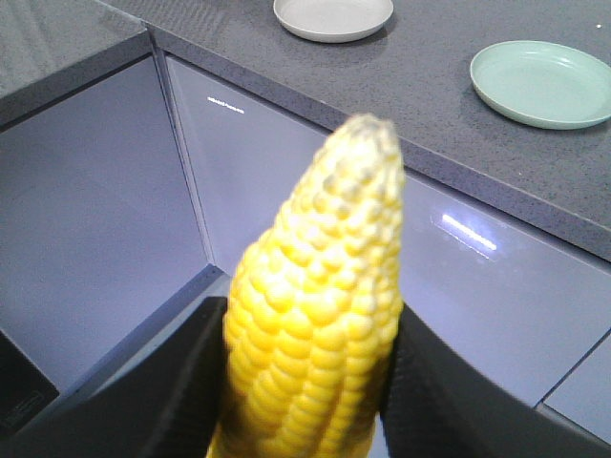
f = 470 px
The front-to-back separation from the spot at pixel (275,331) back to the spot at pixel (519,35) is 682 mm.
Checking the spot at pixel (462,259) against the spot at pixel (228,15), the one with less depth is the spot at pixel (462,259).
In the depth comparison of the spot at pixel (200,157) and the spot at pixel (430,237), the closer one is the spot at pixel (430,237).
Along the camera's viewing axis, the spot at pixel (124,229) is 1030 mm out.
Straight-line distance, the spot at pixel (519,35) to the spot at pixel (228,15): 491 mm.
